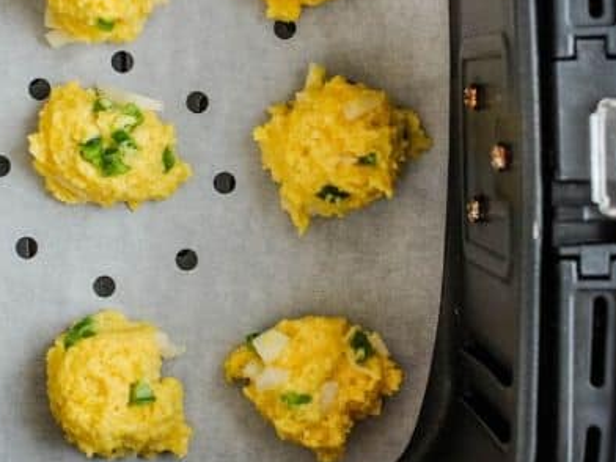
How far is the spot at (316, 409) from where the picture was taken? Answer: Its depth is about 0.465 meters.
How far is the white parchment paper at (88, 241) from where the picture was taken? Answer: Its depth is about 0.481 meters.
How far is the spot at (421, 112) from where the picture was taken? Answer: Its depth is about 0.473 meters.
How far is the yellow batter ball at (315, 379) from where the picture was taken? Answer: Its depth is about 0.465 meters.
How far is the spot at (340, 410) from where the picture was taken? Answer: Its depth is about 0.465 meters.
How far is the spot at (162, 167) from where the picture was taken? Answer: Its depth is about 0.472 meters.
